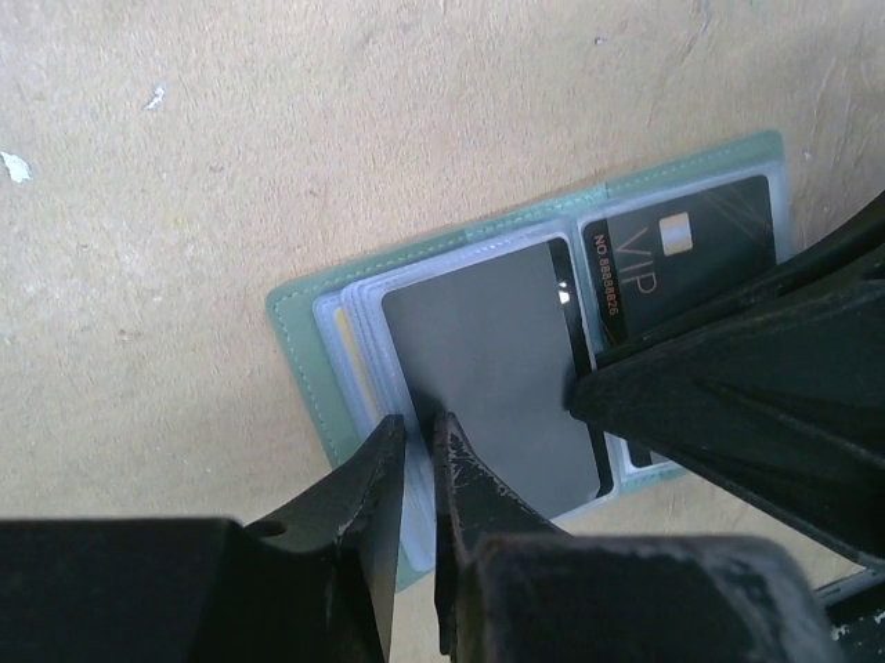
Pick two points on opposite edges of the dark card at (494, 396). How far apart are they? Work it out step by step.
Actual span ≈ 5.5 cm
Edges: (418, 420), (589, 367)
Span in the image = √((589 − 418)² + (420 − 367)²) = 179 px
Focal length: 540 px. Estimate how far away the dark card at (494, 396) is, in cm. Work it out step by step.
Distance from the camera = focal length × actual span / span in the image = 540 × 5.5 / 179 = 16.6 cm
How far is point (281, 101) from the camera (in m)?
0.136
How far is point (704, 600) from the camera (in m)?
0.030
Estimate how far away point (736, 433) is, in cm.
13.5
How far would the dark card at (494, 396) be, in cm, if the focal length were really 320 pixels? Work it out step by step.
Distance from the camera = focal length × actual span / span in the image = 320 × 5.5 / 179 = 9.8 cm
